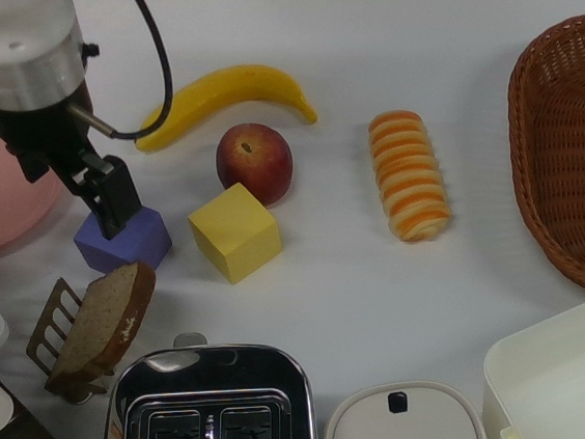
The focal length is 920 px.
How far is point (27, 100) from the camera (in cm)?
63.2
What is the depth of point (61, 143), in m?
0.690
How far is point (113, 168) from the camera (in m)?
0.710
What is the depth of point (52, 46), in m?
0.611
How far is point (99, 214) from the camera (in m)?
0.756
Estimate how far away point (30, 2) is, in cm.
56.9
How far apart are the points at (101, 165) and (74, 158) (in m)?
0.021
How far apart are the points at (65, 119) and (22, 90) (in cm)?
5.4
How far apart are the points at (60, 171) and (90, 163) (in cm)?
3.2
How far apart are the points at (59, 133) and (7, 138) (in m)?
0.040
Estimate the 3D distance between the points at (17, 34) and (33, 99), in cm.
5.5
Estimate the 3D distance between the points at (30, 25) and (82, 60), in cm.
6.4
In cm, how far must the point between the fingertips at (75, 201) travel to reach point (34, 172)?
4.5
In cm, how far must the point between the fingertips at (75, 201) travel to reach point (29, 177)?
4.5
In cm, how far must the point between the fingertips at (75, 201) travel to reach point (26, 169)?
4.8
